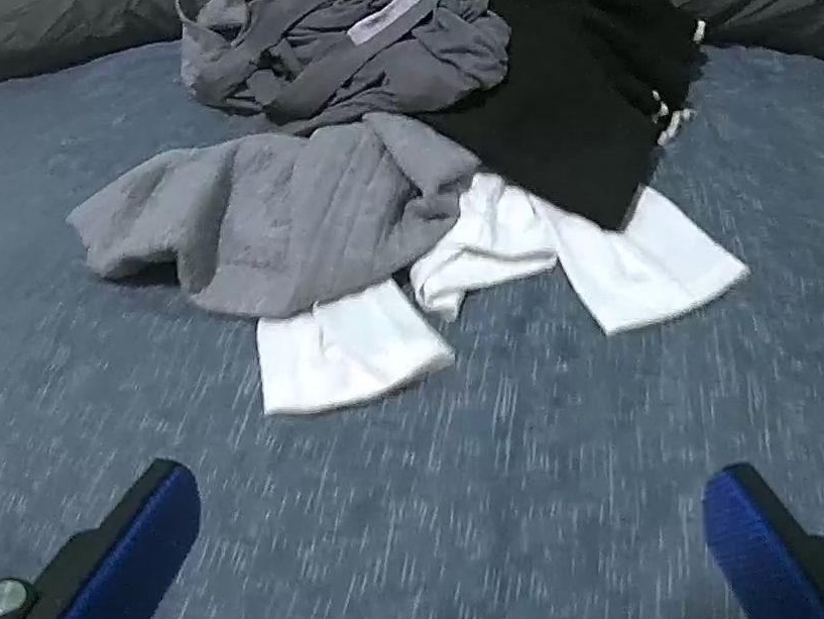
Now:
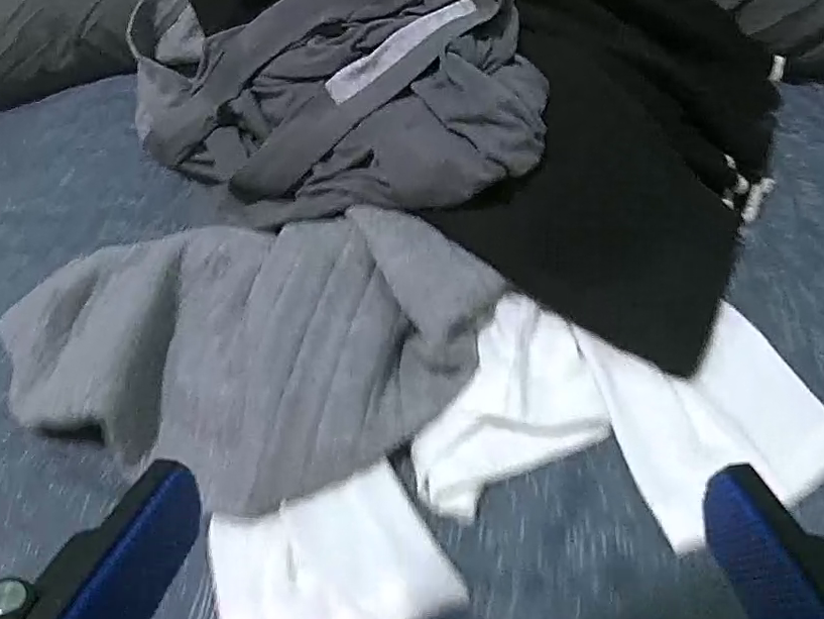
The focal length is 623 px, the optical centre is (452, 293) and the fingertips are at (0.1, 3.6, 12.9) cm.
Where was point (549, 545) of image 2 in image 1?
[513, 330]
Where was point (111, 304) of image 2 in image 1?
[179, 184]
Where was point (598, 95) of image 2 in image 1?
[552, 41]
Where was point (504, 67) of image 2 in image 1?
[479, 18]
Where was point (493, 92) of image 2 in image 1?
[471, 33]
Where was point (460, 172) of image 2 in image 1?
[447, 85]
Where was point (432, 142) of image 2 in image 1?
[426, 65]
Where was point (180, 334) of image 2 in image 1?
[234, 204]
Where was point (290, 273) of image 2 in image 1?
[323, 155]
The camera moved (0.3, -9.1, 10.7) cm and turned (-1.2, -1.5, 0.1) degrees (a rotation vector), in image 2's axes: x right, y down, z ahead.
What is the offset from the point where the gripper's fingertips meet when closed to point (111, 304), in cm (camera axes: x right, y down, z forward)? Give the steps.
Same point in image 1: (179, 184)
Lens distortion: too large to triangulate
Depth by eye ~ 29.4 cm
Right of the camera ~ -18.0 cm
Down from the camera ~ 0.6 cm
Offset = (right, down, depth) - fingertips = (-18.0, 0.6, 29.4) - (0.1, 3.6, 12.9) = (-18.1, -3.0, 16.5) cm
Between the fingers? no
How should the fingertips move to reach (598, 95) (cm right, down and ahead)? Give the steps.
Same point in image 1: (552, 41)
Lens distortion: too large to triangulate
Depth by eye ~ 32.7 cm
Right of the camera ~ 8.1 cm
Down from the camera ~ -11.0 cm
Offset = (right, down, depth) - fingertips = (8.1, -11.0, 32.7) - (0.1, 3.6, 12.9) = (8.0, -14.6, 19.8) cm
Between the fingers? no
